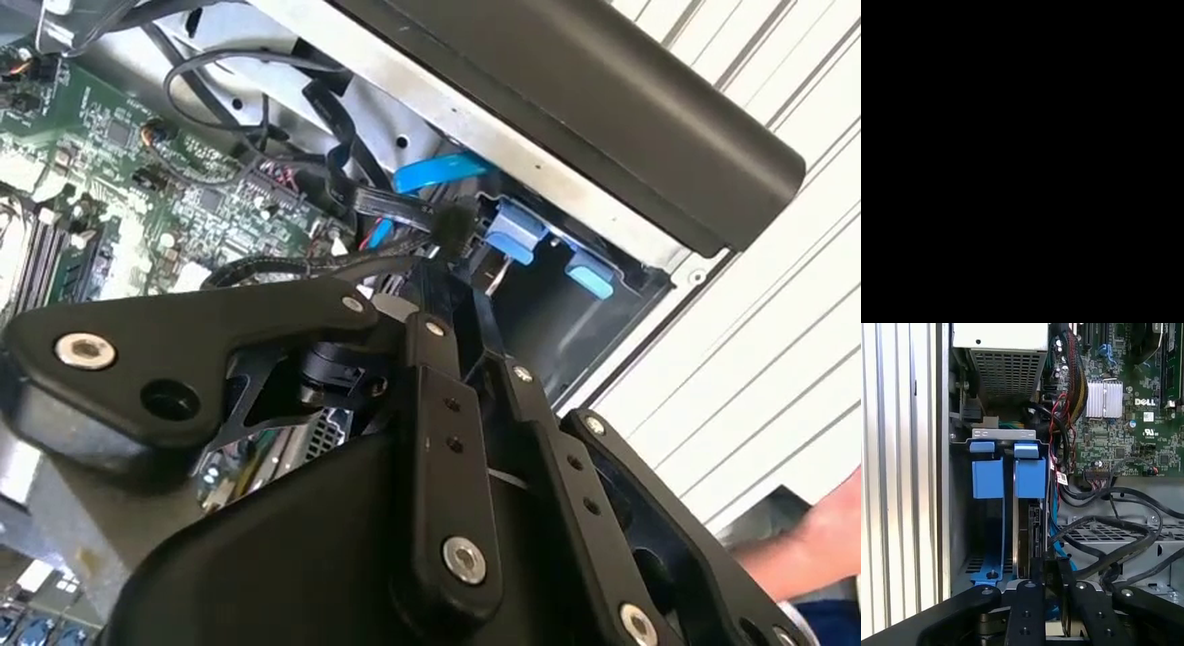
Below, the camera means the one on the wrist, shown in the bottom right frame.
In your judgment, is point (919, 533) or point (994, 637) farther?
point (919, 533)

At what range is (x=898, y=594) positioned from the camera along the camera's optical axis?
1.100ft

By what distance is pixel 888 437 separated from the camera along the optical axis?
1.085ft

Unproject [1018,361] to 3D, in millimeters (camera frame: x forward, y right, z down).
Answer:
(191, -3, -88)

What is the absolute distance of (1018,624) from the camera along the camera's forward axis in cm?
8.1

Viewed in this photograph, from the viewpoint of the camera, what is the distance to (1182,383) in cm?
31.4

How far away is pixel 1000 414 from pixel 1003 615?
0.839 ft

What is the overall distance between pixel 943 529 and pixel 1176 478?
309 mm

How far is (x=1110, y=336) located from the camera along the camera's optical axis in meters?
0.319

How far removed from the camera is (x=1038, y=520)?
19.0cm

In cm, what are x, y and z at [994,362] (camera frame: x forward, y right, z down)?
(19.3, -2.0, -8.8)

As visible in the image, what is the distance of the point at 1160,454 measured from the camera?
33.0 cm

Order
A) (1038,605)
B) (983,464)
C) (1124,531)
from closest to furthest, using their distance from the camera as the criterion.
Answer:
(1038,605), (983,464), (1124,531)

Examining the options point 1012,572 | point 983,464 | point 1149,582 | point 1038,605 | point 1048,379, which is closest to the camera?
point 1038,605

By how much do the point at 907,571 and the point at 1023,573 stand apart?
0.210 m

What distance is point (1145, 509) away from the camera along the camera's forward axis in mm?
343

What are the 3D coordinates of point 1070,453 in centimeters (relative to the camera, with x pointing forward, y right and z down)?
(32.2, 5.8, -3.7)

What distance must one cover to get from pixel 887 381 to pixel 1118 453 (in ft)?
0.977

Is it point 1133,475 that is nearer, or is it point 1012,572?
point 1012,572

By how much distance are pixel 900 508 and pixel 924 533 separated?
1.72 inches

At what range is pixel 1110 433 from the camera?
324 mm

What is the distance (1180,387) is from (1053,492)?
0.199m

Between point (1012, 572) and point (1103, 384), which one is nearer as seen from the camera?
point (1012, 572)
